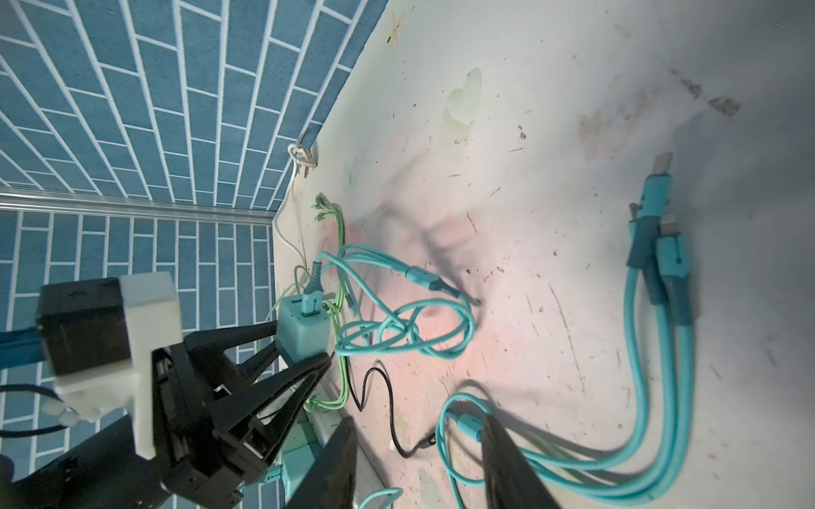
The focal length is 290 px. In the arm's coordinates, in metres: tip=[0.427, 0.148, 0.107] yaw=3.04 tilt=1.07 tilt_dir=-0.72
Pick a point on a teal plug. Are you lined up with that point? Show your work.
Teal plug: at (304, 328)
Going straight down, the gripper lands at: (560, 378)
Error right in the image ≈ -0.134 m
Error up in the image ≈ 0.016 m
Image right, in the arm's axes = (cos(yaw), sin(yaw)) = (cos(3.04), sin(3.04)) = (-0.995, 0.101)
Image up, in the arm's axes = (-sin(yaw), cos(yaw)) = (-0.101, -0.995)
Move = error right * image right + error up * image up = -0.134 * (-0.995, 0.101) + 0.016 * (-0.101, -0.995) = (0.132, -0.029) m
New position = tip + move = (0.427, 0.148) + (0.132, -0.029) = (0.559, 0.119) m
Distance to move = sqrt(0.132^2 + (-0.029)^2) = 0.135 m
Lined up (within 0.02 m)? 0.135 >= 0.02, so no
